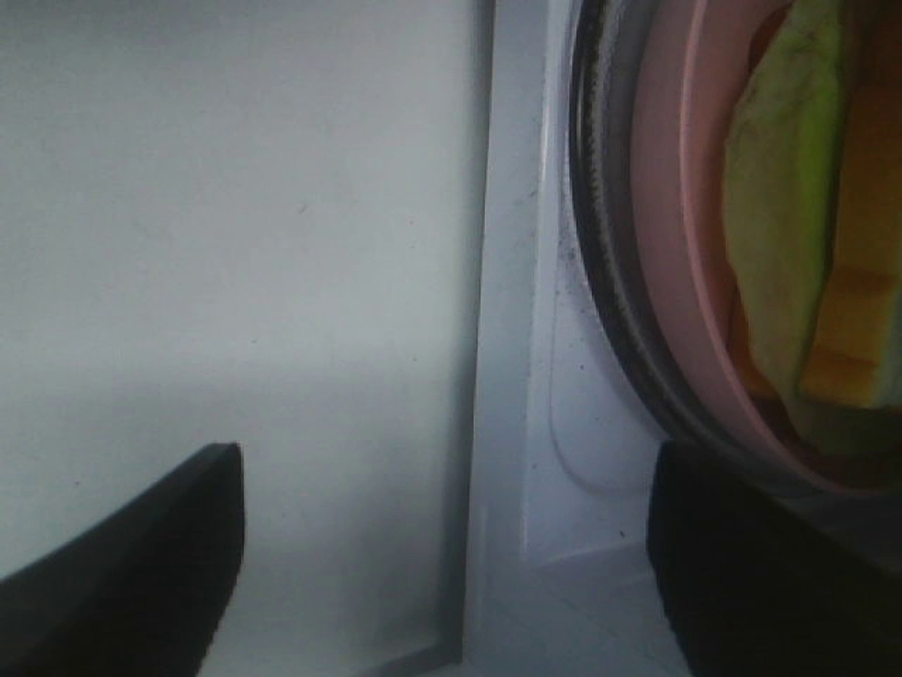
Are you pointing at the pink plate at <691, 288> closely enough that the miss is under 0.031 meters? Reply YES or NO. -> NO
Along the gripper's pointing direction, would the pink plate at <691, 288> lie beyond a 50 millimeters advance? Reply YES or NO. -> YES
